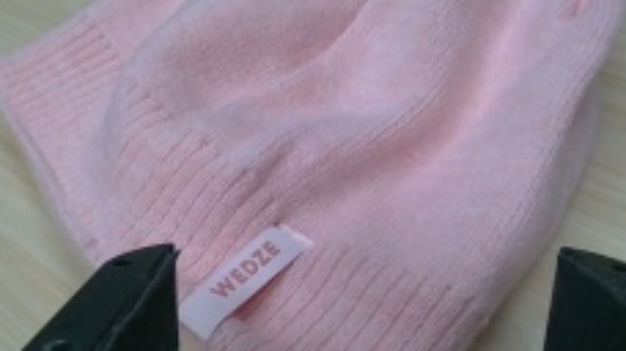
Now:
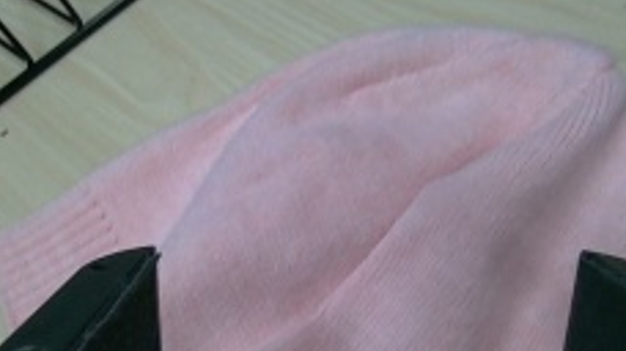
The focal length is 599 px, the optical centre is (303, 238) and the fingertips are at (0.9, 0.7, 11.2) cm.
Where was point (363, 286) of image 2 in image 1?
[353, 40]
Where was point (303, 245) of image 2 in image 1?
[296, 10]
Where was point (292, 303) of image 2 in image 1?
[290, 62]
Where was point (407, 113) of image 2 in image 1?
out of view
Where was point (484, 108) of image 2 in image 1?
out of view
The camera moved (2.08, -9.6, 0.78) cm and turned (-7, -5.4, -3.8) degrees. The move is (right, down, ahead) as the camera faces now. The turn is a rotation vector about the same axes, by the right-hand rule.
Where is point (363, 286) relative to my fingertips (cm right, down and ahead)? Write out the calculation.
Same point in image 1: (353, 40)
Lens distortion: small
Without the rotation = (353, 40) rotated by (7, 5.4, 3.8) degrees = (431, -42)
Disparity in y = -42 - 286 = -328 px
Pixels from centre = -42 - 238 = -280 px
Depth = (focal length · move down - pixels from centre · move ahead) / disparity = (599 · (-9.6) - (-280) · 0.78) / (-328) = (-5750.4 - (-218.4)) / (-328) = -5532 / (-328) = 16.9 cm
Right of the camera = (x - centre x) · depth / focal length = (363 - 303) · 16.9 / 599 = 1.7 cm
Down from the camera = (y - centre y) · depth / focal length = (286 - 238) · 16.9 / 599 = 1.4 cm
Offset = (right, down, depth) - fingertips = (1.7, 1.4, 16.9) - (0.9, 0.7, 11.2) = (0.8, 0.7, 5.7) cm
Would closing now pinch that exact spot? no
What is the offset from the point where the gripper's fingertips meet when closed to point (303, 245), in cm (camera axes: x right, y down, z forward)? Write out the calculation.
Same point in image 1: (296, 10)
Lens distortion: small
Without the rotation = (296, 10) rotated by (7, 5.4, 3.8) degrees = (372, -78)
Disparity in y = -78 - 245 = -323 px
Pixels from centre = -78 - 238 = -316 px
Depth = (focal length · move down - pixels from centre · move ahead) / disparity = (599 · (-9.6) - (-316) · 0.78) / (-323) = (-5750.4 - (-246.48)) / (-323) = -5503.92 / (-323) = 17.0 cm
Right of the camera = (x - centre x) · depth / focal length = (303 - 303) · 17.0 / 599 = 0.0 cm
Down from the camera = (y - centre y) · depth / focal length = (245 - 238) · 17.0 / 599 = 0.2 cm
Offset = (right, down, depth) - fingertips = (0.0, 0.2, 17.0) - (0.9, 0.7, 11.2) = (-0.9, -0.5, 5.8) cm
Would closing now pinch that exact spot? no
